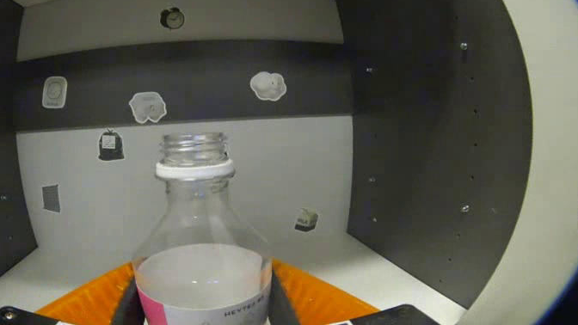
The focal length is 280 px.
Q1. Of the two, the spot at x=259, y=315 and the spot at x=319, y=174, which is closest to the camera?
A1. the spot at x=259, y=315

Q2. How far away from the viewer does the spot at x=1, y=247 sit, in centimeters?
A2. 17.5 centimeters

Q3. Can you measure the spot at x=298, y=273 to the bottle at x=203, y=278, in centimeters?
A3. 5.4 centimeters

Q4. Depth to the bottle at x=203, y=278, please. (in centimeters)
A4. 9.5 centimeters

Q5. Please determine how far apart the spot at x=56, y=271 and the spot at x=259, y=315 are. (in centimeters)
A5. 30.4 centimeters

